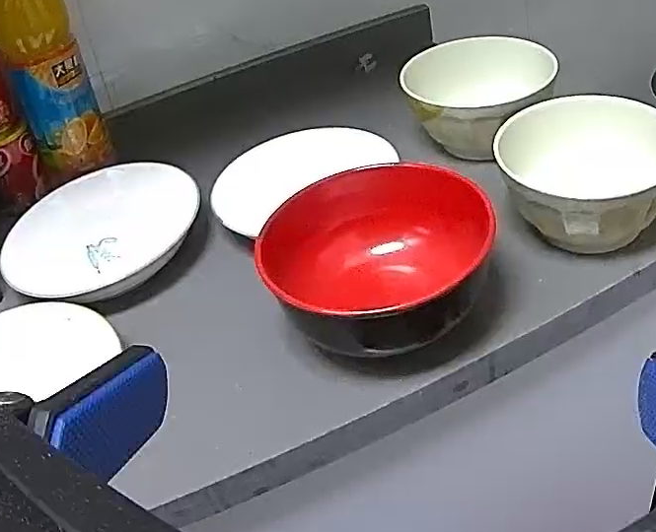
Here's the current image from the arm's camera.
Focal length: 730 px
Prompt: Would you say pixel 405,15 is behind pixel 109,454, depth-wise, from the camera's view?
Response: Yep

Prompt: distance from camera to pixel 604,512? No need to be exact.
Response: 738 mm

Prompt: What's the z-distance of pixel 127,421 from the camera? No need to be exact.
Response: 121 mm

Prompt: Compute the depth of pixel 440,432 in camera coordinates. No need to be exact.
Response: 520 mm

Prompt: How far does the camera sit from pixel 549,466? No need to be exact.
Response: 622 mm

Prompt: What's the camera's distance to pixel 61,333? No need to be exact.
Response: 557 mm

